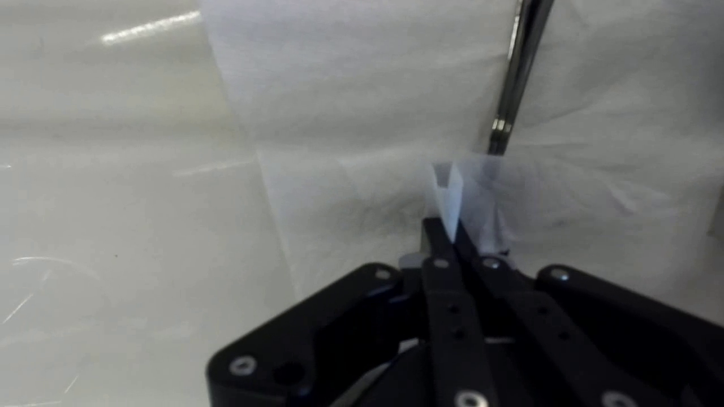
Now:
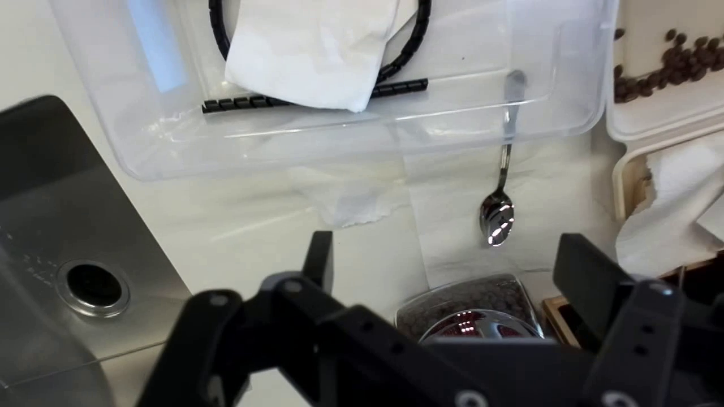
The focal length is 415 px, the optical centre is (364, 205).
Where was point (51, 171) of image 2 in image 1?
out of view
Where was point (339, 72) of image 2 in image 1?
out of view
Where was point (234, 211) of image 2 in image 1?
out of view
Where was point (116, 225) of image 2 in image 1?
out of view
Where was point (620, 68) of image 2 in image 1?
out of view
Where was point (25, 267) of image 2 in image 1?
out of view
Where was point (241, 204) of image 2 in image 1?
out of view
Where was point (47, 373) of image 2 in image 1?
out of view
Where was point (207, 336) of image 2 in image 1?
on the gripper
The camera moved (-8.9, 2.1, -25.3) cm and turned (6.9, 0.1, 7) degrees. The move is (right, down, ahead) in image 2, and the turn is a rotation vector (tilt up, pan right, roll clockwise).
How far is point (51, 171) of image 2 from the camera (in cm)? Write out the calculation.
Same point in image 1: out of view, so can't triangulate
Estimated depth ≈ 42.4 cm
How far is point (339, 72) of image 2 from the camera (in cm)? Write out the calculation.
Same point in image 1: out of view, so can't triangulate
Estimated depth ≈ 35.0 cm
